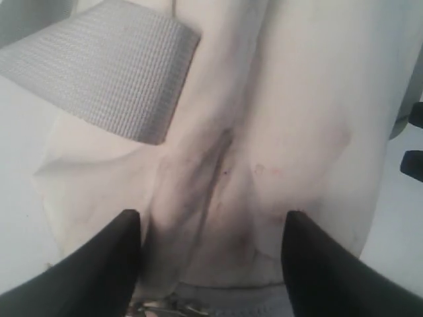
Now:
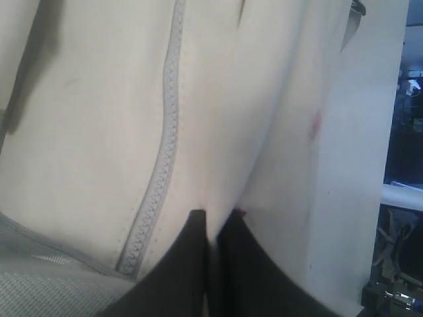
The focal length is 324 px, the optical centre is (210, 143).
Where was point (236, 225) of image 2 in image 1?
on the gripper
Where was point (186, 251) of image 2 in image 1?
on the gripper
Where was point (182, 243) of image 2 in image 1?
on the gripper
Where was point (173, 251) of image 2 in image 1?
on the gripper
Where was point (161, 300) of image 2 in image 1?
on the gripper
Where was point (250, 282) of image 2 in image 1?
on the gripper
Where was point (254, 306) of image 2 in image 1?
on the gripper
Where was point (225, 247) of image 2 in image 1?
on the gripper
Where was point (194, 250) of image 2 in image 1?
on the gripper
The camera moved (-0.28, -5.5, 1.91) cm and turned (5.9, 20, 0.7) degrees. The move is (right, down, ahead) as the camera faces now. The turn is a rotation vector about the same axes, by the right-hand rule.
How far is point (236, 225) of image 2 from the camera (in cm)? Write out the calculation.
Match in image 1: it moves with the camera, so can't triangulate
Depth ≈ 10.1 cm
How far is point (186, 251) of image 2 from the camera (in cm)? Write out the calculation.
Match in image 1: it moves with the camera, so can't triangulate
Depth ≈ 8.5 cm
